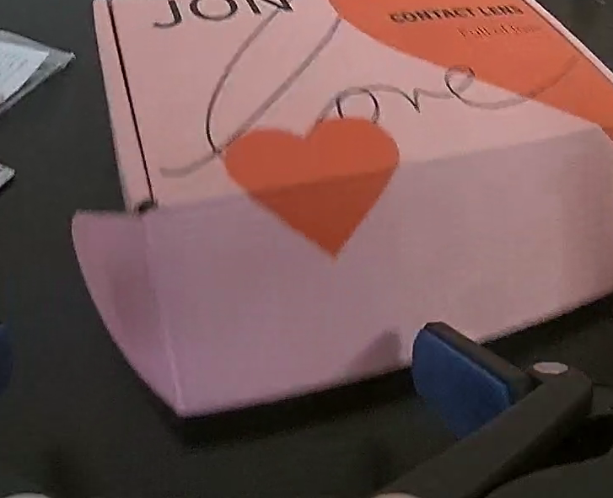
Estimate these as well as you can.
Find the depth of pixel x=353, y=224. 162mm.
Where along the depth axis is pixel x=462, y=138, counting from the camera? 171mm.
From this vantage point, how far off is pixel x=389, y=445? 177mm.
